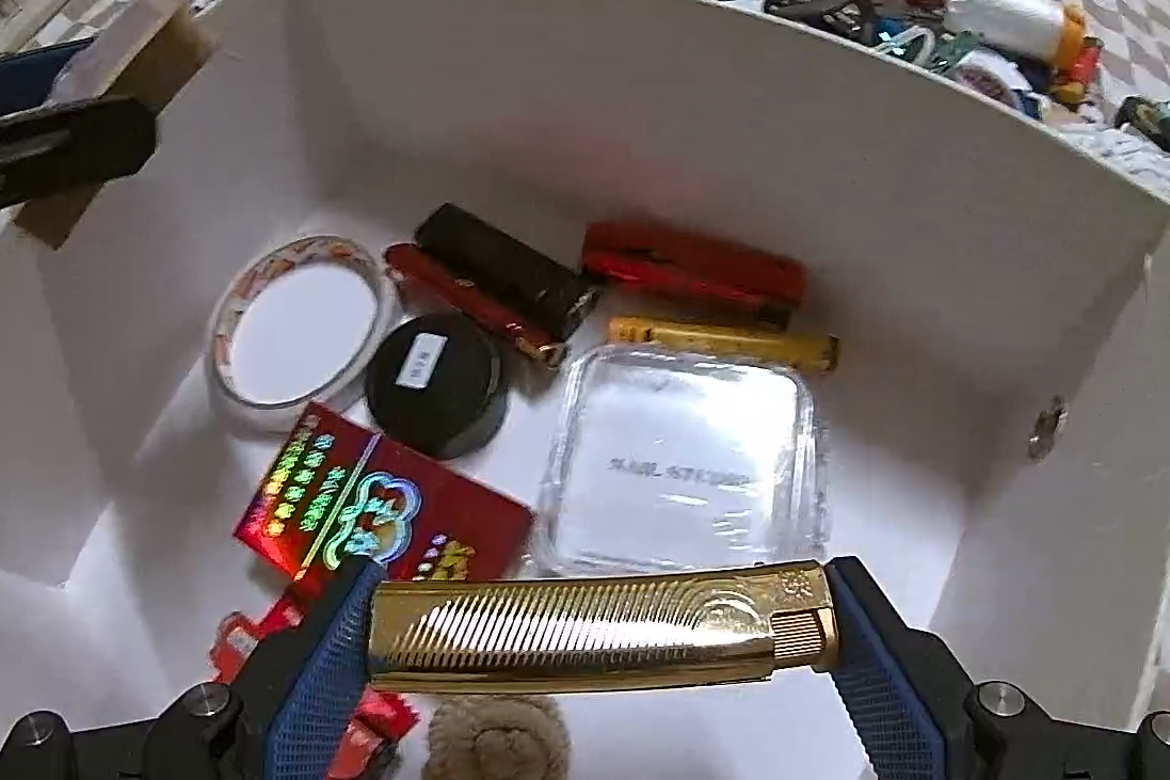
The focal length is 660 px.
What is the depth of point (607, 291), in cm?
24.4
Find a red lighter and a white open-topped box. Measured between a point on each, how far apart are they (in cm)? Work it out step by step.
Red lighter: at (654, 257), depth ≈ 23.2 cm
White open-topped box: at (55, 494), depth ≈ 20.0 cm
Offset in the image plane ≈ 26.1 cm
Depth offset = 23.2 - 20.0 = 3.2 cm
Distance = √(offset in the image plane² + depth offset²) = √(26.1² + 3.2²) = 26.3 cm
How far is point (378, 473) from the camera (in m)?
0.198
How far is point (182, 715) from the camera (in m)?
0.066
